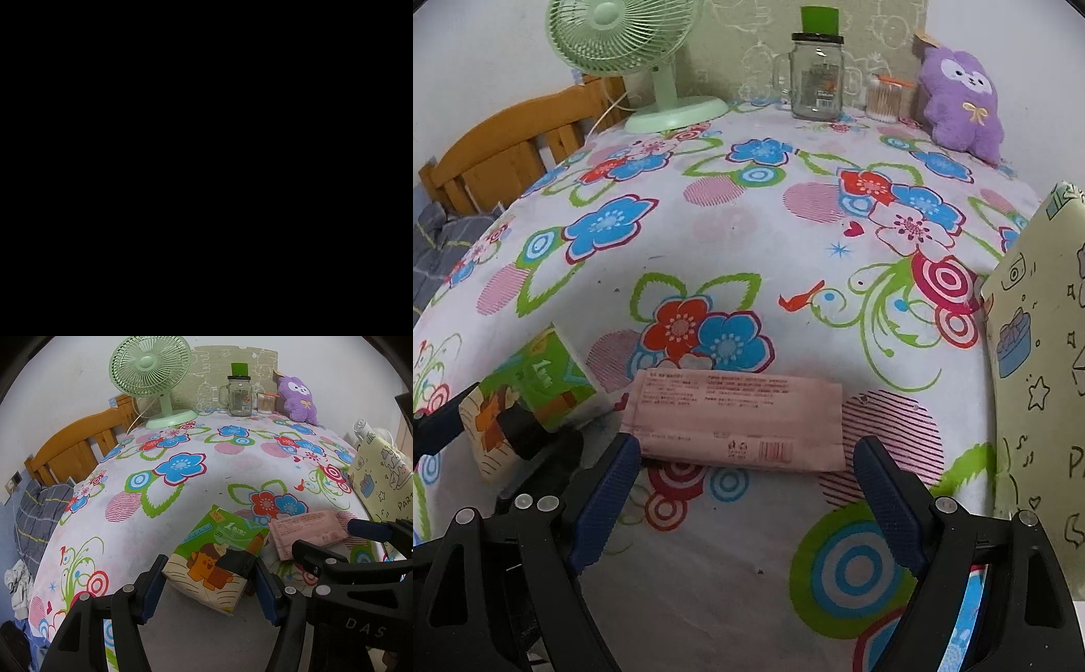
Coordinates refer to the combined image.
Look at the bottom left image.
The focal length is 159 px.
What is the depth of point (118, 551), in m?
0.14
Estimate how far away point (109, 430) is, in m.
0.51
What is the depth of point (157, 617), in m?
0.10
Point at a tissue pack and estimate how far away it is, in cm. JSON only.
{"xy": [219, 563], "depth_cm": 9.8}
